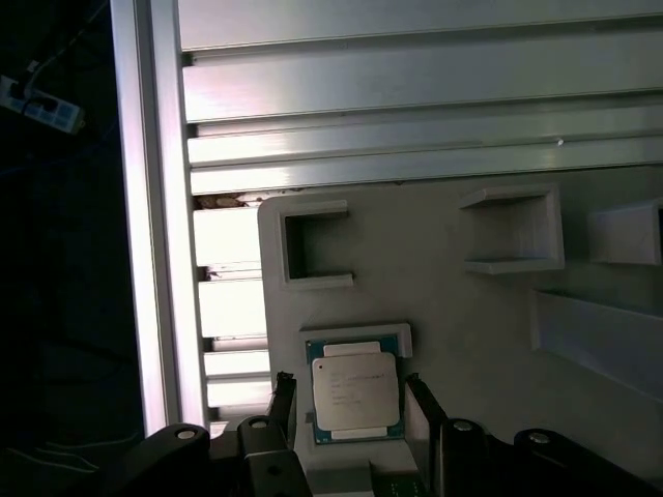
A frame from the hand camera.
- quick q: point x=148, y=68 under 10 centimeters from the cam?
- no
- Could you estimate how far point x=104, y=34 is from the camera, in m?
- 1.055 meters
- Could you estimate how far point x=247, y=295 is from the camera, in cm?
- 22.8 centimeters
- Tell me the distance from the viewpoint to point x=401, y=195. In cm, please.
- 21.8 centimeters
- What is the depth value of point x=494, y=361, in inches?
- 8.6 inches
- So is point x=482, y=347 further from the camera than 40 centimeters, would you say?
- no
